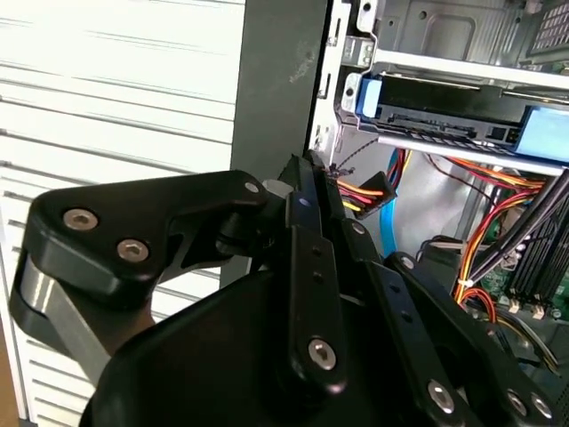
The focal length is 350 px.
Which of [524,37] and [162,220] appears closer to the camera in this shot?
[162,220]

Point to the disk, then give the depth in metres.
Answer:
(444, 110), 0.163 metres

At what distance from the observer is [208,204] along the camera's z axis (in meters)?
0.09

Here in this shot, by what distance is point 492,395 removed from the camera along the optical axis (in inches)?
3.08

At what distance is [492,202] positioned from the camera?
0.31m

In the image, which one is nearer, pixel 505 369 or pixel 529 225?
pixel 505 369

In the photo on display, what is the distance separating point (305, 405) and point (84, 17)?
423 mm

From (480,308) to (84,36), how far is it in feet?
1.54

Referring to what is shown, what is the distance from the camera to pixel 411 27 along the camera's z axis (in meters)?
0.28

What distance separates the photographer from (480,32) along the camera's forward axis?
0.905ft

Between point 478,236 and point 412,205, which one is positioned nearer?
point 478,236

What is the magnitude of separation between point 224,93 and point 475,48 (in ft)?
0.73

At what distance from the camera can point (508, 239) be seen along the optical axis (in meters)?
0.25

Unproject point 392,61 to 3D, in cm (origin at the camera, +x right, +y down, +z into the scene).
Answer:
(5.0, -6.8, 15.9)

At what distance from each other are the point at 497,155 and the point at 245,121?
123 millimetres

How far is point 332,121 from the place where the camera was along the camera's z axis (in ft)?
0.53

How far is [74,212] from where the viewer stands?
0.234ft

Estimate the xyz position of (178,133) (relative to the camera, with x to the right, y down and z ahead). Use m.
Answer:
(-0.110, -0.081, 0.369)
